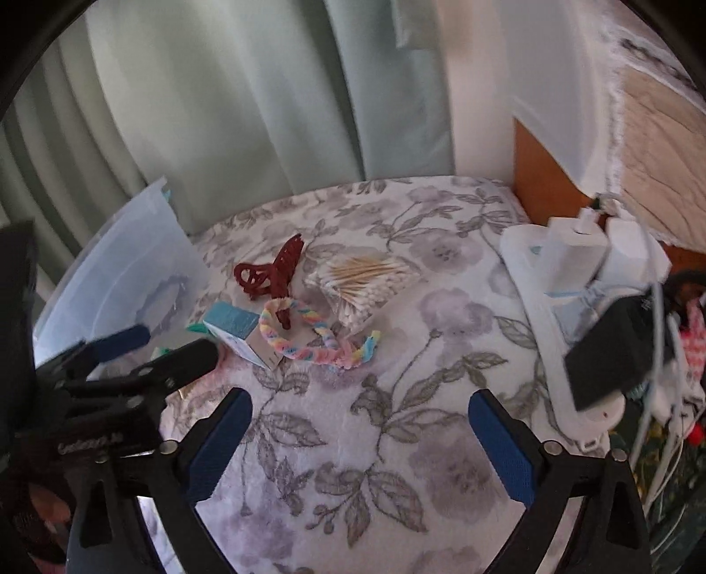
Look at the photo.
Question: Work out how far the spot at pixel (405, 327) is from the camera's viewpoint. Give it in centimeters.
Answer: about 21.0 centimeters

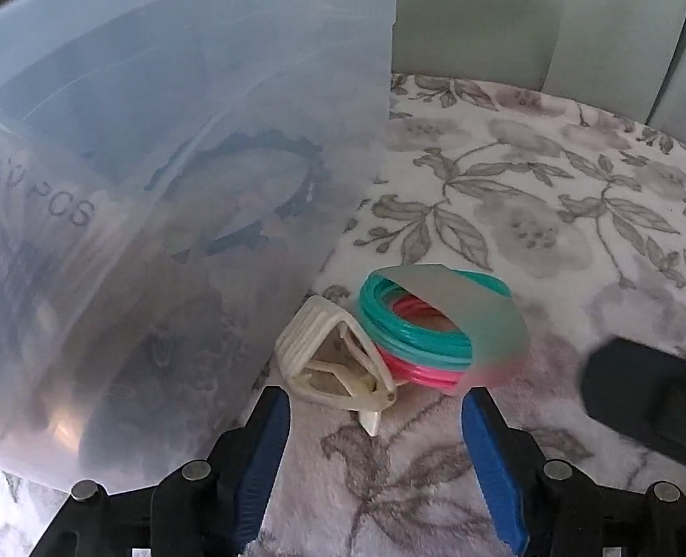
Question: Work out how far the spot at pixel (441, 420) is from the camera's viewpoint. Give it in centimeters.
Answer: about 14.4 centimeters

